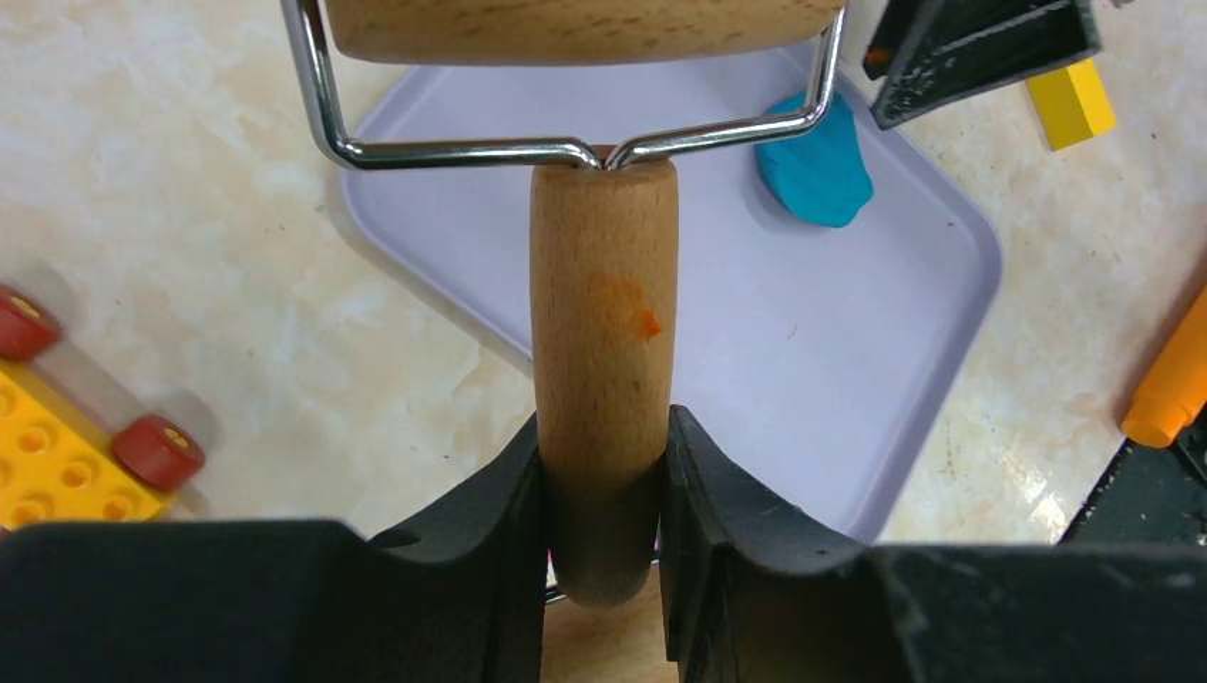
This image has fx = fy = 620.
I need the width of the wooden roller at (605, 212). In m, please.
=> Something like 0.023 m.
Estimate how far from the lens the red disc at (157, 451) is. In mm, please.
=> 204 mm.
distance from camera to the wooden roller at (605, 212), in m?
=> Close to 0.088 m.
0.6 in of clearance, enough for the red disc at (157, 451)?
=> no
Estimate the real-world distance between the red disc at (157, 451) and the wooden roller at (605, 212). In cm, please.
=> Looks like 19.9 cm.
